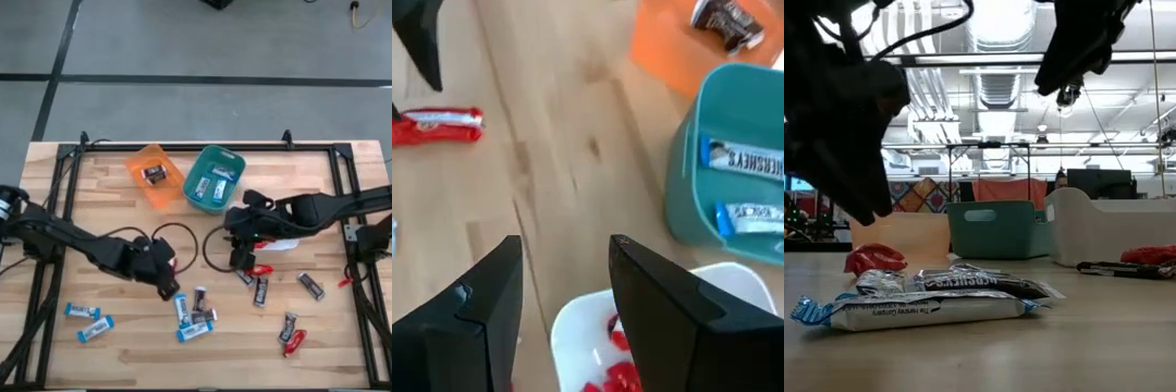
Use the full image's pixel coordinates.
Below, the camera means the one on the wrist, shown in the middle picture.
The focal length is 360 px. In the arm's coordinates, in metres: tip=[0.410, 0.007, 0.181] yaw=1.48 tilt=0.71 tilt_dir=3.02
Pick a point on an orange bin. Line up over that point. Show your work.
Orange bin: at (663, 49)
Going straight down, the gripper lands at: (548, 297)
Gap right in the image ≈ 0.106 m
Gap up in the image ≈ 0.215 m
Image right, in the arm's axes = (cos(yaw), sin(yaw)) = (cos(1.48), sin(1.48)) = (0.091, 0.996)
Image up, in the arm's axes = (-sin(yaw), cos(yaw)) = (-0.996, 0.091)
Move = gap right × image right + gap up × image up = 0.106 × (0.091, 0.996) + 0.215 × (-0.996, 0.091) = (-0.204, 0.125) m
New position = tip + move = (0.410, 0.007) + (-0.204, 0.125) = (0.206, 0.132) m
Distance to move = √((-0.204)² + 0.125²) = 0.239 m
Lined up before moving (within 0.02 m)? 0.239 ≥ 0.02, so no
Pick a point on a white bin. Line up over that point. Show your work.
White bin: at (576, 317)
Going straight down, the gripper lands at: (548, 297)
Gap right in the image ≈ 0.021 m
Gap up in the image ≈ -0.015 m
Image right, in the arm's axes = (cos(yaw), sin(yaw)) = (cos(1.48), sin(1.48)) = (0.091, 0.996)
Image up, in the arm's axes = (-sin(yaw), cos(yaw)) = (-0.996, 0.091)
Move = gap right × image right + gap up × image up = 0.021 × (0.091, 0.996) + (-0.015) × (-0.996, 0.091) = (0.017, 0.020) m
New position = tip + move = (0.410, 0.007) + (0.017, 0.020) = (0.427, 0.027) m
Distance to move = √(0.017² + 0.020²) = 0.026 m
Lined up before moving (within 0.02 m)? 0.026 ≥ 0.02, so no
